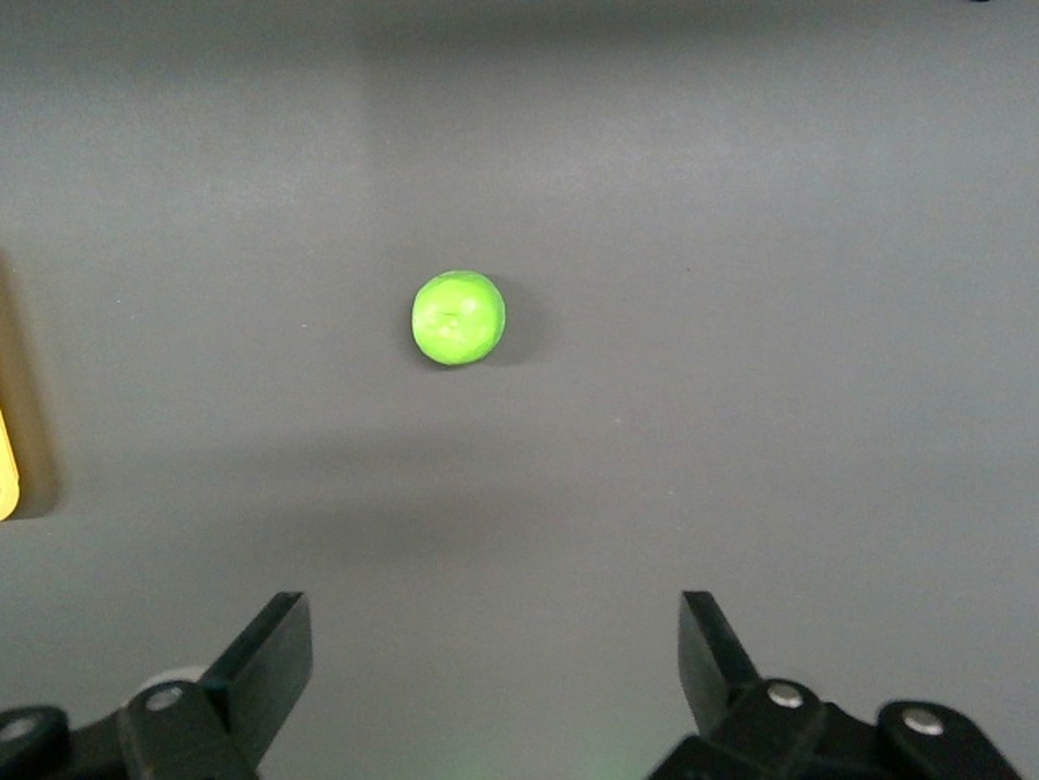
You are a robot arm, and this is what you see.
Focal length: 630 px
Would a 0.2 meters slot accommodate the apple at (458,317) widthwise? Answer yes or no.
yes
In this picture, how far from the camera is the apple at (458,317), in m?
0.48 meters
